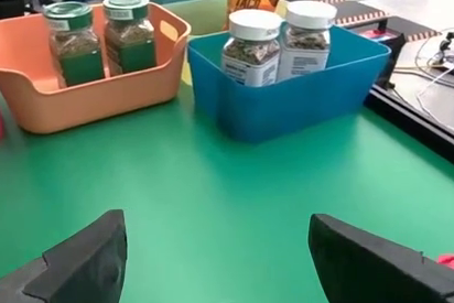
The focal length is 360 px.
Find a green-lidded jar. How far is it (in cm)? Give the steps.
Pixel: (130, 43)
Edge pixels: (105, 36), (154, 30)
Apparent size = sqrt((154 - 105)^2 + (36 - 30)^2) = 49 px
True size ≈ 4.9 cm
Depth = focal length * true size / apparent size = 360 * 4.9 / 49 = 36.0 cm
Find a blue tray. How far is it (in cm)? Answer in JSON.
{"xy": [257, 114], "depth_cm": 32.4}
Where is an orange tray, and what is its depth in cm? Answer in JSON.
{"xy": [52, 108], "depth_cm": 33.7}
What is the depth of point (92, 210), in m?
0.285
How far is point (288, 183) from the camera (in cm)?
31.0
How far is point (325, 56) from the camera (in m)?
0.340
